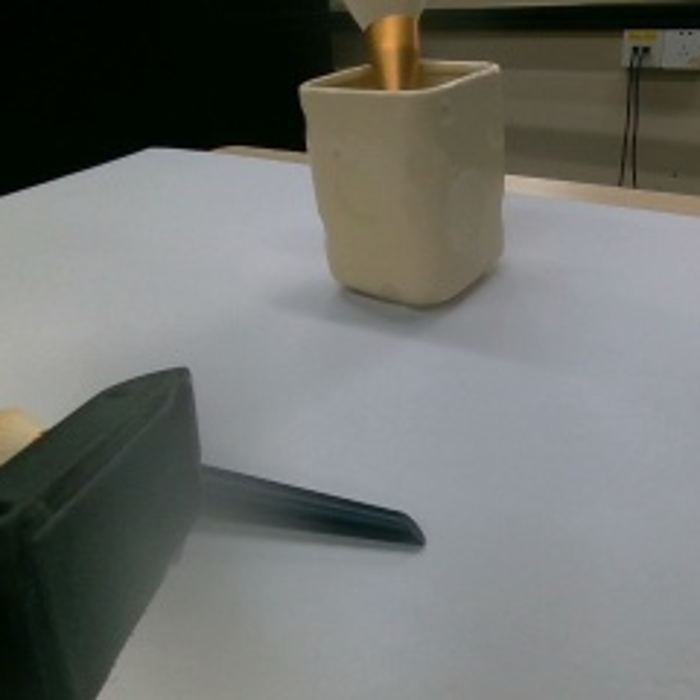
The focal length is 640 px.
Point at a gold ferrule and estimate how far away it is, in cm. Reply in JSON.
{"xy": [392, 33], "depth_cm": 32.3}
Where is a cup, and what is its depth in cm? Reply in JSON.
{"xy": [406, 144], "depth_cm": 27.9}
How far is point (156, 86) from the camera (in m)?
1.332
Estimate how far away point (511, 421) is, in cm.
24.8
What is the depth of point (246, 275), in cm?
38.1
